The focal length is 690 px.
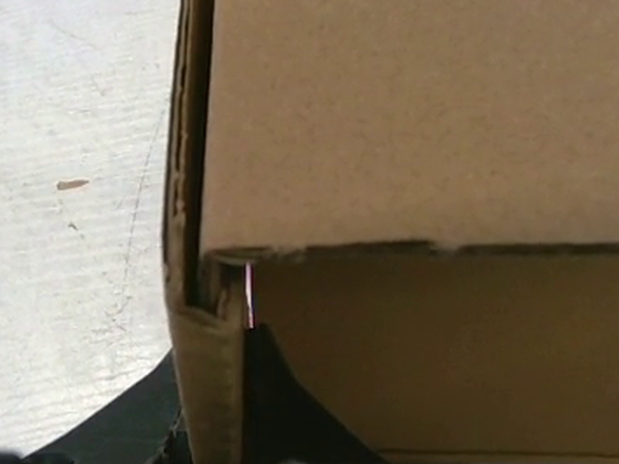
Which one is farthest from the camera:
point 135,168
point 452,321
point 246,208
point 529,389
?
point 135,168

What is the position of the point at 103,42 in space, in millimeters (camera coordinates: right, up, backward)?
(-85, 78, -279)

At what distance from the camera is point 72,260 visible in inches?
9.89

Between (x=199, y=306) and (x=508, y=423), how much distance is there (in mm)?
160

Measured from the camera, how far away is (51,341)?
24.2 cm

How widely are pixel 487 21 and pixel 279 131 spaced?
0.090ft

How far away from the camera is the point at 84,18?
283 millimetres

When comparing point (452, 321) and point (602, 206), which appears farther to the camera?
point (452, 321)

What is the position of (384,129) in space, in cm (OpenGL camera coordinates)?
(0.7, 1.0, -6.9)

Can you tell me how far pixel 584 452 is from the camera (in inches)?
8.69

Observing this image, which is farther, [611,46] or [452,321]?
[452,321]

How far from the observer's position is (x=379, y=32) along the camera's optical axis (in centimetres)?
7.7

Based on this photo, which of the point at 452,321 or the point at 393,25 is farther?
the point at 452,321

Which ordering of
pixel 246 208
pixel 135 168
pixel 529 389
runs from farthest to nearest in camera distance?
pixel 135 168 → pixel 529 389 → pixel 246 208

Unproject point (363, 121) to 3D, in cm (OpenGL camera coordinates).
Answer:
(0.5, 1.1, -7.0)

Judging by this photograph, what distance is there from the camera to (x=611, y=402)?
19.9 cm

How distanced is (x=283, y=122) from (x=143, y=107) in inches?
8.43

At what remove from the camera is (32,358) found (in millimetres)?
240

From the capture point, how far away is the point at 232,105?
70 mm

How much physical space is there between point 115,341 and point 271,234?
0.641 ft

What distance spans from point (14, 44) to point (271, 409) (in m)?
0.24

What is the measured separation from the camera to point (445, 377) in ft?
0.61
